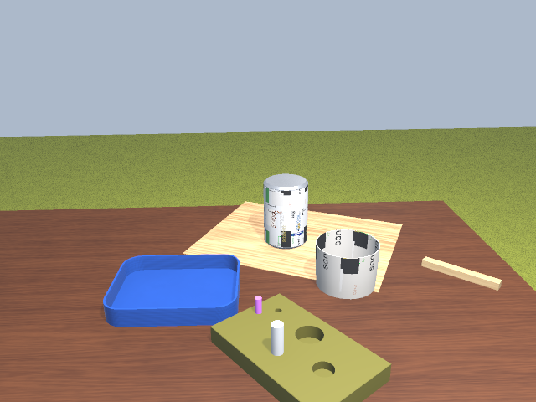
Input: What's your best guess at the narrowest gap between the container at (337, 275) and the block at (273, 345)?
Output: 6.9cm
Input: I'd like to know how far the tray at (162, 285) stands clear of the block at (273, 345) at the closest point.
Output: 1.8cm
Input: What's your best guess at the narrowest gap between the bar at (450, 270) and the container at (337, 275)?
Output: 9.1cm
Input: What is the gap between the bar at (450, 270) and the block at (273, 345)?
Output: 24.0cm
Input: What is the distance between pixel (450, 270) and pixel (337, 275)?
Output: 18.9cm
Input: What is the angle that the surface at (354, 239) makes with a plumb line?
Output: 1 deg
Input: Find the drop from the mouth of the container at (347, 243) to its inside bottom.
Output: 5.9cm
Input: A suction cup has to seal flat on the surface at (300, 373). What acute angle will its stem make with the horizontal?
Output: 90 deg
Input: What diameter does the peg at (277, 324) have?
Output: 1.4cm
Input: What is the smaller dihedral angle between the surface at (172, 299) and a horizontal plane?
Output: 0 deg
